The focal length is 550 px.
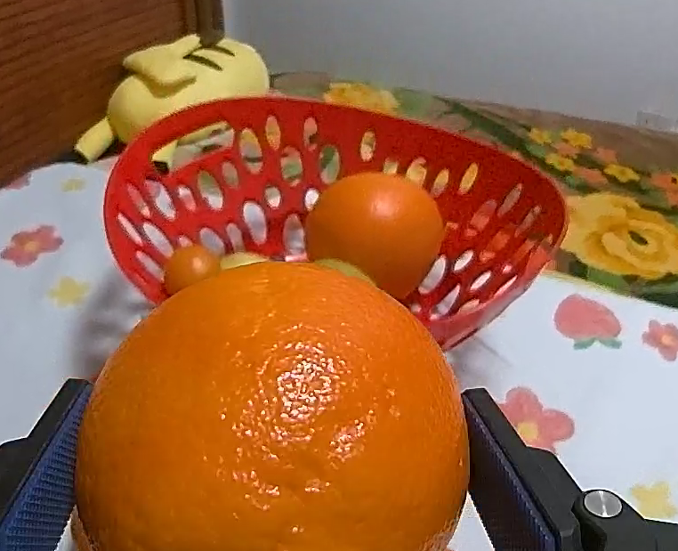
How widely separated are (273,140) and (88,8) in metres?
0.779

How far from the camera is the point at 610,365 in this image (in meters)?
0.306

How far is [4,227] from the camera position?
1.337ft

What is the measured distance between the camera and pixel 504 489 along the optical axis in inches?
3.43

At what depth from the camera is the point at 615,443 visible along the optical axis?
0.261 meters

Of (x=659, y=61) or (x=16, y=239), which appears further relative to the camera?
(x=659, y=61)

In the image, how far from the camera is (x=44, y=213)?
1.396ft

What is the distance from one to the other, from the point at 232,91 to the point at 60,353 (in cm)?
91.3

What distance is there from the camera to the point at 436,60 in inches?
79.25

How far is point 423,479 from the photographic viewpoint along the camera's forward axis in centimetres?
8.4

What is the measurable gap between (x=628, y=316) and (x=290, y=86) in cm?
116.6

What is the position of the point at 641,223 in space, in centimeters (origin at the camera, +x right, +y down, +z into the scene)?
(58.5, -8.8, 93.5)

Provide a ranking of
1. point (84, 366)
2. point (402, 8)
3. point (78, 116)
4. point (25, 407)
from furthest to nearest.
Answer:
point (402, 8)
point (78, 116)
point (84, 366)
point (25, 407)

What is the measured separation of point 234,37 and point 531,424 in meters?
2.345

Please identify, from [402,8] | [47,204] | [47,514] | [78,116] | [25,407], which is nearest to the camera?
[47,514]

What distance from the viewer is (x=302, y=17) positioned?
2095 millimetres

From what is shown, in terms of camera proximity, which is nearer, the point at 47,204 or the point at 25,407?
the point at 25,407

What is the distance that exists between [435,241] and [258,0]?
2163 millimetres

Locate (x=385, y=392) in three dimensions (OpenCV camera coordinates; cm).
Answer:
(0.8, 1.9, 8.5)

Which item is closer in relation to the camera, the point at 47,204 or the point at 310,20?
the point at 47,204

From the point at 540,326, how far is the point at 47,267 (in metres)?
0.348

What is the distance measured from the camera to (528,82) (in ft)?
6.320

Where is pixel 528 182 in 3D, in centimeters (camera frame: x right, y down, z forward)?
(10.9, -5.1, 29.8)
